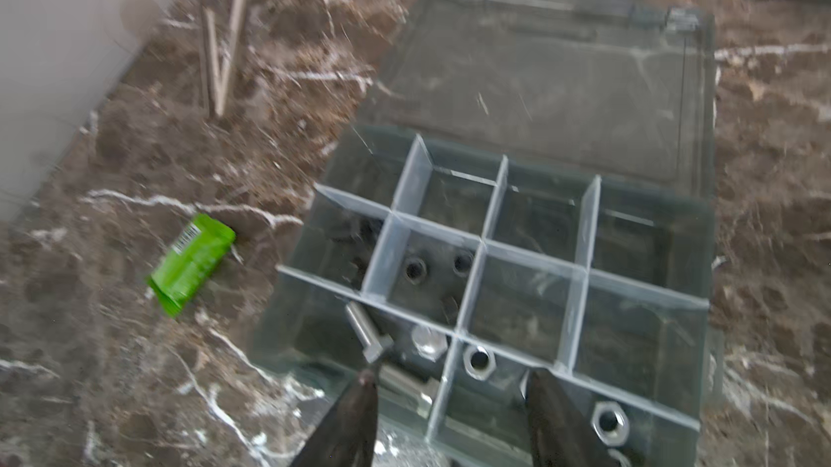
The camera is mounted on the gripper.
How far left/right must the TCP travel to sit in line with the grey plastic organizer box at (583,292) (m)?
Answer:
right by 0.086 m
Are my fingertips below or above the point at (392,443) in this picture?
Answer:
above
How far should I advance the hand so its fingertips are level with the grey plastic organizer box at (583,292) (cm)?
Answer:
approx. 10.4 cm
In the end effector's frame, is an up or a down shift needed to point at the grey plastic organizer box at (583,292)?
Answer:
down
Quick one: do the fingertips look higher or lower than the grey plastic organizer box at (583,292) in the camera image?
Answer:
lower
